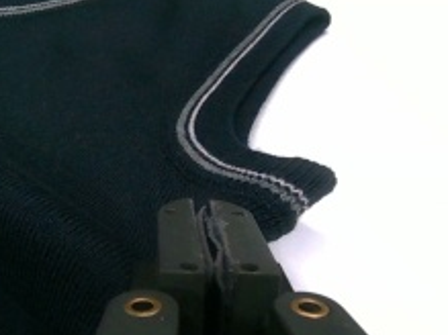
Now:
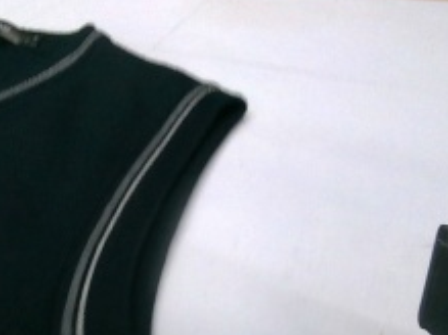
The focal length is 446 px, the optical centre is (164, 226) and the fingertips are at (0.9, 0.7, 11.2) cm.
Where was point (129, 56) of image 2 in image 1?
out of view
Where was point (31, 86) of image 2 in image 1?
out of view
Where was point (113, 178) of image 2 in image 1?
[213, 60]
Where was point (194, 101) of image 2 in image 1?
[286, 9]
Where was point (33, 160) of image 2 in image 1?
[143, 40]
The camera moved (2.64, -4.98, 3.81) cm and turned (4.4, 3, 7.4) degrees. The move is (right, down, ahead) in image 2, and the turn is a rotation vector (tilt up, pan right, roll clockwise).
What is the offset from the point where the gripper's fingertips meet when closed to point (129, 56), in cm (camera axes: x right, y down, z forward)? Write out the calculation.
Match in image 1: out of view, so can't triangulate
Estimated depth: about 28.6 cm
Right of the camera = (x - centre x) * depth / focal length = (129 - 164) * 28.6 / 446 = -2.2 cm
Down from the camera = (y - centre y) * depth / focal length = (56 - 226) * 28.6 / 446 = -10.9 cm
Offset = (right, down, depth) - fingertips = (-2.2, -10.9, 28.6) - (0.9, 0.7, 11.2) = (-3.1, -11.6, 17.4) cm
If I closed now, would that point be between the fingertips? no
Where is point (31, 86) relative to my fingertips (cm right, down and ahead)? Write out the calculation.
Match in image 1: out of view, so can't triangulate
Estimated depth: about 26.4 cm
Right of the camera = (x - centre x) * depth / focal length = (31 - 164) * 26.4 / 446 = -7.9 cm
Down from the camera = (y - centre y) * depth / focal length = (86 - 226) * 26.4 / 446 = -8.3 cm
Offset = (right, down, depth) - fingertips = (-7.9, -8.3, 26.4) - (0.9, 0.7, 11.2) = (-8.8, -9.0, 15.2) cm
If I closed now, would that point be between the fingertips? no
